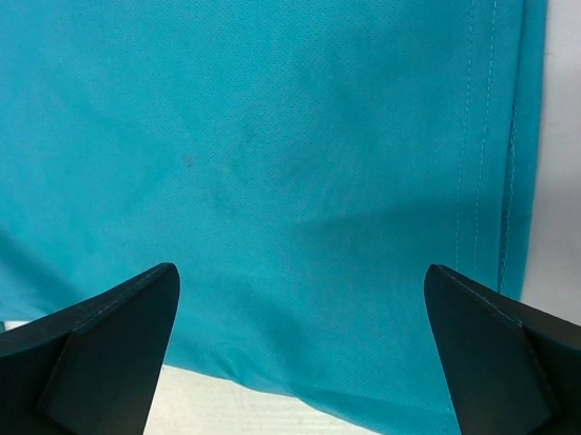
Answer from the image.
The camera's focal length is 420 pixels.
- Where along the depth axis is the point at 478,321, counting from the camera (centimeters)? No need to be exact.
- 10cm
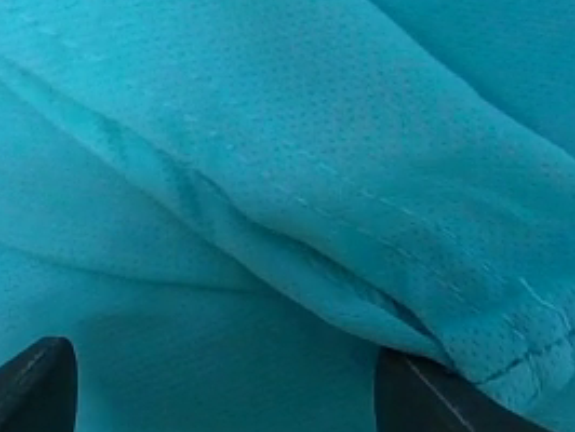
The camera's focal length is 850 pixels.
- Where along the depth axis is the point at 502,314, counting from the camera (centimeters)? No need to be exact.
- 13cm
